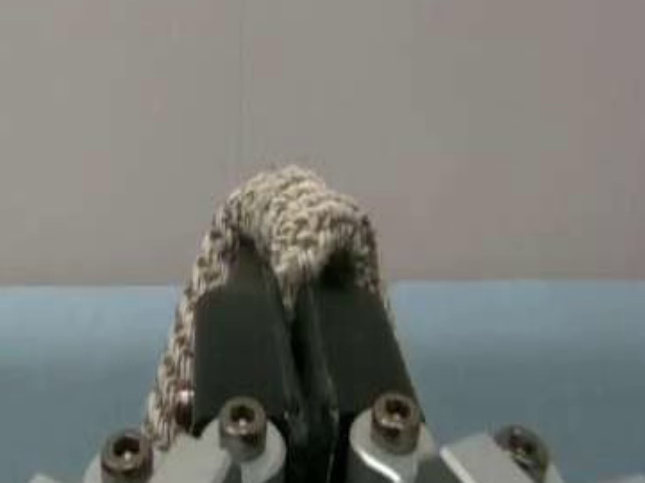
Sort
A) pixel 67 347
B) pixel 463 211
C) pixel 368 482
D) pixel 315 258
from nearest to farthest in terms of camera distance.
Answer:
pixel 368 482 < pixel 315 258 < pixel 67 347 < pixel 463 211

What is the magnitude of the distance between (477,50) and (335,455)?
69.0 centimetres

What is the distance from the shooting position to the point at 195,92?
65.4cm

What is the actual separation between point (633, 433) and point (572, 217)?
0.219m

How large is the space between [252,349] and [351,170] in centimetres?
61.2

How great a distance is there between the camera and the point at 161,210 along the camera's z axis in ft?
2.171

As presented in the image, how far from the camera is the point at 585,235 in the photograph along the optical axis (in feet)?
2.670

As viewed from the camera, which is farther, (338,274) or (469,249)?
(469,249)

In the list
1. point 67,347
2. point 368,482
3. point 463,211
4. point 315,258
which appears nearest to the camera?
point 368,482

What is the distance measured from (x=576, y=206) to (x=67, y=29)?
645 mm

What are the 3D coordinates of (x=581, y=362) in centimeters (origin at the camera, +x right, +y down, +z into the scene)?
(26.5, 9.6, 65.3)

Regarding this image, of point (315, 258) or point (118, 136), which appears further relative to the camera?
point (118, 136)

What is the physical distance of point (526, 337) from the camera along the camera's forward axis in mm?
640

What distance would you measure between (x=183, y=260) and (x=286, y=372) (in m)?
0.588

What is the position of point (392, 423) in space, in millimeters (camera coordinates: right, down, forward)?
(11, 22, 96)

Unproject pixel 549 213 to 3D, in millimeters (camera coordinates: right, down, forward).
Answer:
(281, -25, 795)

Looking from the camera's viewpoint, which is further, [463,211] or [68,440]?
[463,211]

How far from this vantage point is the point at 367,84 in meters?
0.707

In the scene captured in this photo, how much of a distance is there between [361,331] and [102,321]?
470 millimetres

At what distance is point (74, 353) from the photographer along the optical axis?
514mm

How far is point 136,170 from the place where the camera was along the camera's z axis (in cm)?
64.8

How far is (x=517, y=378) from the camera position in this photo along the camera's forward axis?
0.635 m

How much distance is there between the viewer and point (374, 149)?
721 millimetres
